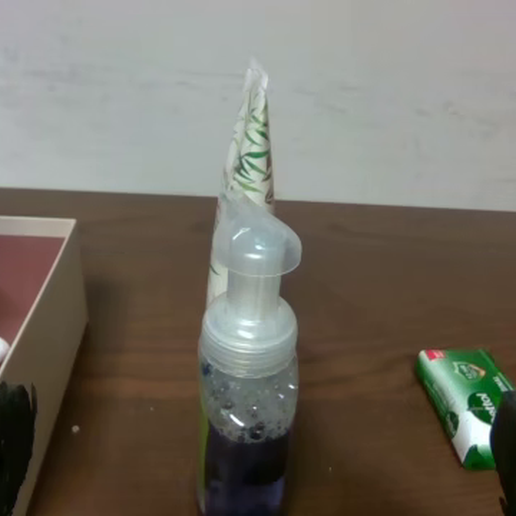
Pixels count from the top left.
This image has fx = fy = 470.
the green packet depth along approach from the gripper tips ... 181 millimeters.
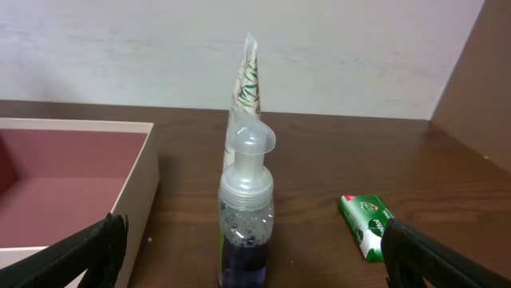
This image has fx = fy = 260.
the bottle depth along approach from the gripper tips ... 81 millimeters.
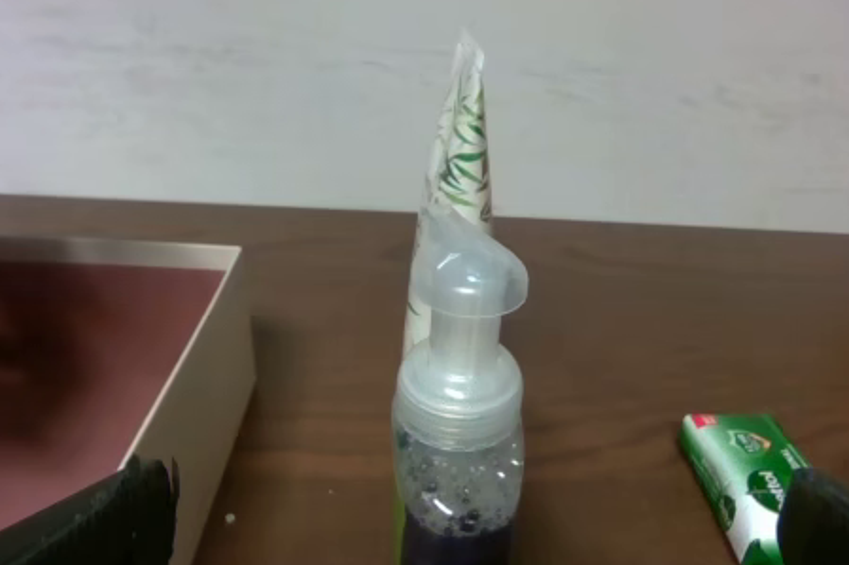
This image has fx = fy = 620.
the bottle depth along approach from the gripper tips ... 81 millimeters.
